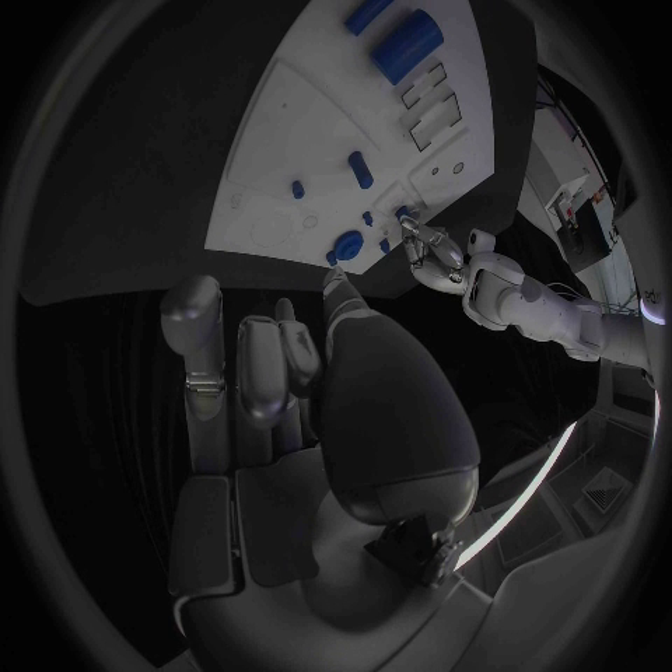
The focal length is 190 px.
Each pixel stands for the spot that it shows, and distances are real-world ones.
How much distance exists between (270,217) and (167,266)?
0.179 metres

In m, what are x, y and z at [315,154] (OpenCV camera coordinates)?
(-0.016, -0.153, 0.165)

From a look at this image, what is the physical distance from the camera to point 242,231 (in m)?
0.236

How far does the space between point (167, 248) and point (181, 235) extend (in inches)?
1.22

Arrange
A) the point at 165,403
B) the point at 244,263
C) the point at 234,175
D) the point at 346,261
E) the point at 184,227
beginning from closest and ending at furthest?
1. the point at 234,175
2. the point at 184,227
3. the point at 244,263
4. the point at 346,261
5. the point at 165,403

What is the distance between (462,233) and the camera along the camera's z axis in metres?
0.454

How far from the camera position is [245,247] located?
26.5cm

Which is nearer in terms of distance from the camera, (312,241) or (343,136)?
(343,136)

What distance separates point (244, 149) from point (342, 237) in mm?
221

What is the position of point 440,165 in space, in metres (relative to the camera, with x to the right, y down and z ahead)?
(0.168, -0.209, 0.217)

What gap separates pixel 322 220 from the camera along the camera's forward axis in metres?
0.279

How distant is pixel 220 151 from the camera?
0.137m

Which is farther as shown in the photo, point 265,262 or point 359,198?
point 265,262

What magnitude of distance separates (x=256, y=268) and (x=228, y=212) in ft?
0.440

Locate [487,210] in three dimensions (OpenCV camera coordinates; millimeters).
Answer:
(431, -274, 367)

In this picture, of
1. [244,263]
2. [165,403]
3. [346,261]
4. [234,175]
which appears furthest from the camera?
[165,403]

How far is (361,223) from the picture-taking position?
0.315 metres

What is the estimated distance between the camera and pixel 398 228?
0.362m

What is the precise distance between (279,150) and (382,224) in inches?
9.56

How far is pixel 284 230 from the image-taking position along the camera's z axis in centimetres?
26.9

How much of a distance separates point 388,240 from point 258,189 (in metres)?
0.301

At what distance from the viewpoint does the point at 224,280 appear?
32.1 cm

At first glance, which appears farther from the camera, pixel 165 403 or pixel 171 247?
pixel 165 403
